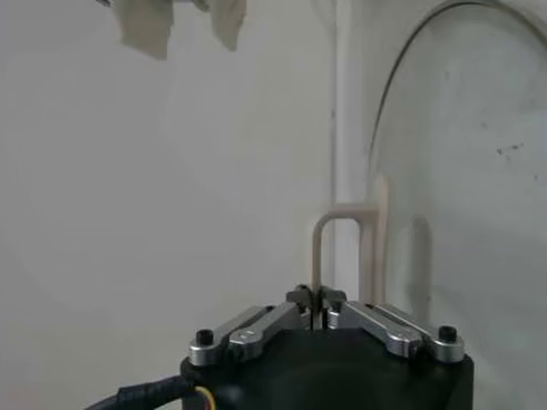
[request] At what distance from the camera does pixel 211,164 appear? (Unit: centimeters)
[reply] I'd estimate 60.7 cm.
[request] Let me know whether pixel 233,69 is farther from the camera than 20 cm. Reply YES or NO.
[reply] YES
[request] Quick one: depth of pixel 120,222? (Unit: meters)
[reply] Roughly 0.629 m from the viewpoint.
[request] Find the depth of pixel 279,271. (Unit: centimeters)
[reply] It's 63.3 cm away.
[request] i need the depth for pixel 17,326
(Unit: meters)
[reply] It's roughly 0.672 m from the lens.
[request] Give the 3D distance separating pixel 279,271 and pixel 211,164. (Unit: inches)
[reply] 8.4 in
